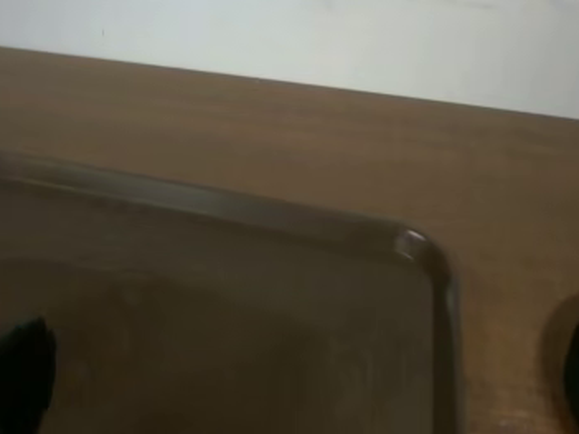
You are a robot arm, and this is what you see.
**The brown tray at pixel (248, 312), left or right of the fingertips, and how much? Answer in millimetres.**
left 36 mm

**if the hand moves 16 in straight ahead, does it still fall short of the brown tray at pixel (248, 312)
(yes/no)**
no

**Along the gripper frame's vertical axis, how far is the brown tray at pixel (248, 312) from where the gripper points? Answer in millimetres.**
down 150 mm

